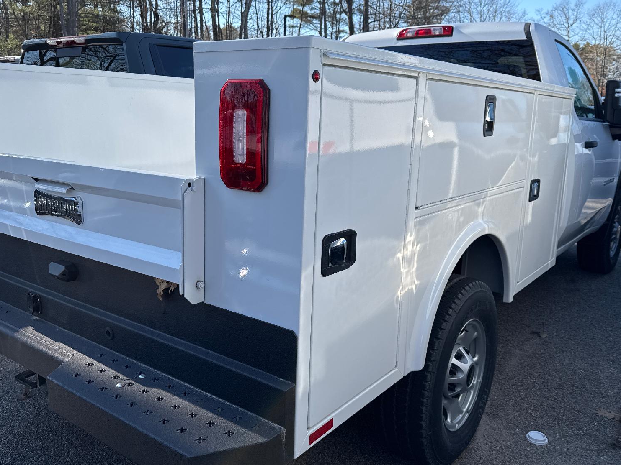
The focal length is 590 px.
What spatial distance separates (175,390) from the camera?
1.99 meters

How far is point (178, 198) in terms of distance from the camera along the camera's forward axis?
1819mm

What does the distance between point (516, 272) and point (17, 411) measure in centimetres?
284

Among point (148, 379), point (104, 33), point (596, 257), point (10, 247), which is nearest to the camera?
point (148, 379)

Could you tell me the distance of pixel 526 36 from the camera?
4070 millimetres

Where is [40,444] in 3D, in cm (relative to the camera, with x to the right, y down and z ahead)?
(-132, 104, 286)

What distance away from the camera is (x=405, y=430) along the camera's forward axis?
8.05ft

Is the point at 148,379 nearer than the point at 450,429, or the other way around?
the point at 148,379

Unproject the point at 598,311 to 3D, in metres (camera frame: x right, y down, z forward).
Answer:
(2.43, 0.67, 5.07)

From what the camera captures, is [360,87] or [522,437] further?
[522,437]

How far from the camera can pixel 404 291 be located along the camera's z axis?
215 centimetres

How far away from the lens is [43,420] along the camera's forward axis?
121 inches

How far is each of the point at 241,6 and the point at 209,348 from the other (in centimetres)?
3358

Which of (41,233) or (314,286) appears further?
(41,233)

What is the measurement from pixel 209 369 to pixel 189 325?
17 centimetres

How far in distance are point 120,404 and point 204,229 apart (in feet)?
2.12

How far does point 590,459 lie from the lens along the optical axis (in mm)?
2917

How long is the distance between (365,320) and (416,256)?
0.38 meters

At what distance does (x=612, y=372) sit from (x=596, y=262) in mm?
2381

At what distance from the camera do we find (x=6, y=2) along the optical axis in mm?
29768

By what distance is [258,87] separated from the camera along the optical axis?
5.32ft

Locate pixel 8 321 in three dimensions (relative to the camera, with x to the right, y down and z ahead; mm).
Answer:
(-1330, 393, 2558)

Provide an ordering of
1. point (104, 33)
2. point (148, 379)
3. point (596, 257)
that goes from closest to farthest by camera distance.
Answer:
point (148, 379) < point (104, 33) < point (596, 257)
